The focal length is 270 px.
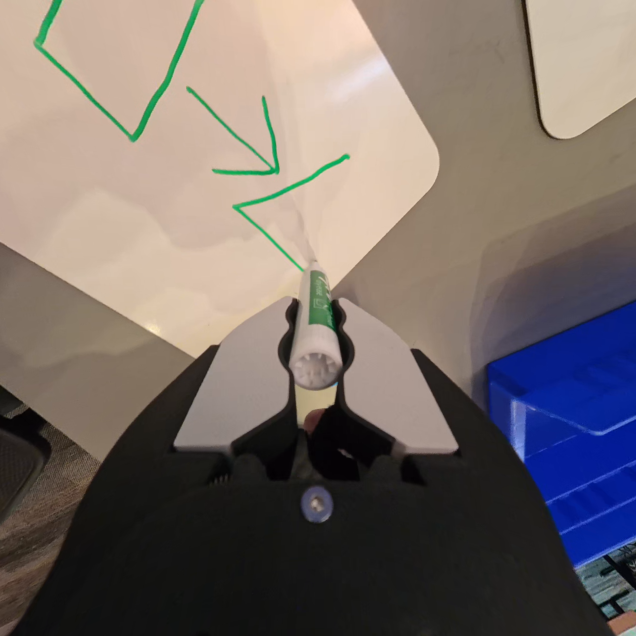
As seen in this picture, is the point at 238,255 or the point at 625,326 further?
the point at 625,326

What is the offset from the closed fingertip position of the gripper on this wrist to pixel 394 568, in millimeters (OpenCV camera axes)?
(13, 48, -102)

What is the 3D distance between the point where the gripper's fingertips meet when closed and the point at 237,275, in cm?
7.3

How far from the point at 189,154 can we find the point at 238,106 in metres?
0.04

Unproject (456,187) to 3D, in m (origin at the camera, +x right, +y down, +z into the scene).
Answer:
(0.102, -0.096, 0.198)

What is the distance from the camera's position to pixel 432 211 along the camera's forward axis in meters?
0.20

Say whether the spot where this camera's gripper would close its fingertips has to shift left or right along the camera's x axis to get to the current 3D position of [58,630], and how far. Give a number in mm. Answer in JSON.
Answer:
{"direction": "left", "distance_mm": 35}

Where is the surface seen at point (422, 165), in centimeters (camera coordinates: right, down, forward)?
(7.2, -10.6, 18.6)

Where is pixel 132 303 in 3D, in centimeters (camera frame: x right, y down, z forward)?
(-12.4, -1.0, 17.9)

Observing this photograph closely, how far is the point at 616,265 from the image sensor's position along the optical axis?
0.860 ft

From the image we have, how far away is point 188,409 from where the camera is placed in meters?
0.07

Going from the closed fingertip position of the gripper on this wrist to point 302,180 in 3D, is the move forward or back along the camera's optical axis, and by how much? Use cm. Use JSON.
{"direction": "forward", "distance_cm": 2.8}

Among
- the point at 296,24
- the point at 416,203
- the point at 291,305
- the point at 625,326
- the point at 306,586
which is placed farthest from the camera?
the point at 625,326

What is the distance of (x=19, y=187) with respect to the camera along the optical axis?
14.4cm

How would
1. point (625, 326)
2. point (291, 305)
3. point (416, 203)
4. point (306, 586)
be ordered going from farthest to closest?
point (625, 326) → point (416, 203) → point (291, 305) → point (306, 586)

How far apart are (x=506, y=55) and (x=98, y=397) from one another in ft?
1.20

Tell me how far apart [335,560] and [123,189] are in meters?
0.20

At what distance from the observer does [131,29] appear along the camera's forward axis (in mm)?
130

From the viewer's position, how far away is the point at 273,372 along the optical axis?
84 mm

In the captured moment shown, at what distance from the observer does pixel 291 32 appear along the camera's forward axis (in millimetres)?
144

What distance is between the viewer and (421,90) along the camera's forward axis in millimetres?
168

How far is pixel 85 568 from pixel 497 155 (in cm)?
27.8

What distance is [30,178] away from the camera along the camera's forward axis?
14.3 centimetres

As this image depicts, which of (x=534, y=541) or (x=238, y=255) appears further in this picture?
(x=238, y=255)

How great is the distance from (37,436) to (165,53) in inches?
11.11

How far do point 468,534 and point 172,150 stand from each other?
20.2cm

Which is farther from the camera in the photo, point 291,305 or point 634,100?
point 634,100
